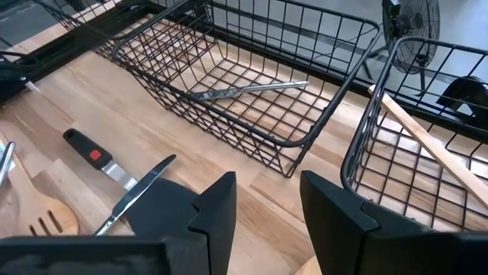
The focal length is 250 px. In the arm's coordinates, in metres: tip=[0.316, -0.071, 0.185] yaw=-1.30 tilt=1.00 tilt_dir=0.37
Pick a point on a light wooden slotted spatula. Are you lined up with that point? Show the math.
Light wooden slotted spatula: pixel (46, 216)
Where the gripper would land if it went straight down: (287, 262)
Offset right in the image ≈ -0.300 m
Offset up in the image ≈ 0.053 m
Image right, in the arm's axes = (cos(yaw), sin(yaw)) = (cos(-1.30), sin(-1.30)) = (0.267, -0.964)
Image up, in the arm's axes = (-sin(yaw), cos(yaw)) = (0.964, 0.267)
Move = offset right × image right + offset up × image up = -0.300 × (0.267, -0.964) + 0.053 × (0.964, 0.267) = (-0.029, 0.303) m
New position = tip + move = (0.316, -0.071) + (-0.029, 0.303) = (0.287, 0.232) m
Distance to move = √((-0.029)² + 0.303²) = 0.304 m
Lined up (within 0.02 m)? 0.304 ≥ 0.02, so no
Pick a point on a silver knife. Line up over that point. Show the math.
Silver knife: pixel (146, 182)
Where the gripper would land if it went straight down: (287, 262)
Offset right in the image ≈ -0.177 m
Offset up in the image ≈ 0.096 m
Image right, in the arm's axes = (cos(yaw), sin(yaw)) = (cos(-1.30), sin(-1.30)) = (0.267, -0.964)
Image up, in the arm's axes = (-sin(yaw), cos(yaw)) = (0.964, 0.267)
Move = offset right × image right + offset up × image up = -0.177 × (0.267, -0.964) + 0.096 × (0.964, 0.267) = (0.045, 0.196) m
New position = tip + move = (0.316, -0.071) + (0.045, 0.196) = (0.361, 0.125) m
Distance to move = √(0.045² + 0.196²) = 0.201 m
Lined up before moving (within 0.02 m)? 0.201 ≥ 0.02, so no
